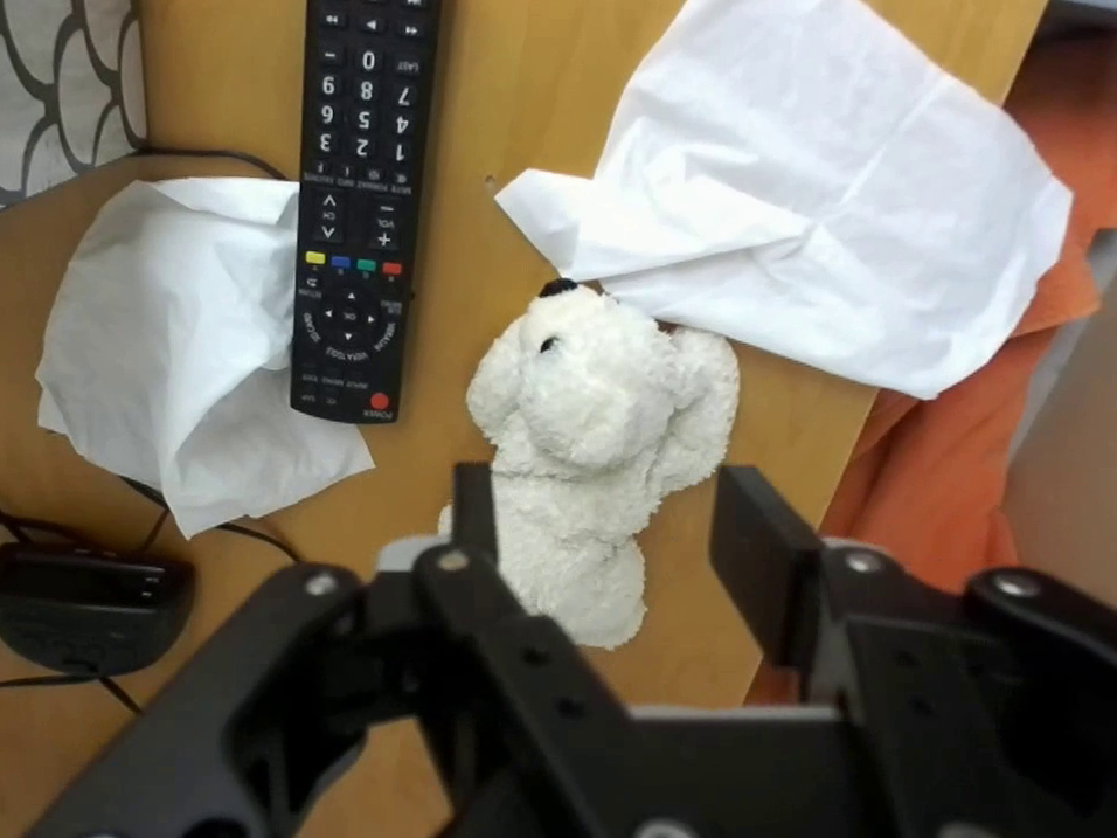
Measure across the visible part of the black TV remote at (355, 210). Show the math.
Actual span ≈ 5.0 cm
Endpoints: (298, 208), (421, 213)
Span in pixels = sqrt((421 - 298)^2 + (213 - 208)^2) = 123 px
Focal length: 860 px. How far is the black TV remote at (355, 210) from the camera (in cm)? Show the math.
Depth = focal length * actual span / span in pixels = 860 * 5.0 / 123 = 35.0 cm
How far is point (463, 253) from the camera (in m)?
0.377
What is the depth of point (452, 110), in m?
0.350
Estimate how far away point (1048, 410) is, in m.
0.629
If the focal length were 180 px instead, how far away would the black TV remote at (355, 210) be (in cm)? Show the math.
Depth = focal length * actual span / span in pixels = 180 * 5.0 / 123 = 7.3 cm
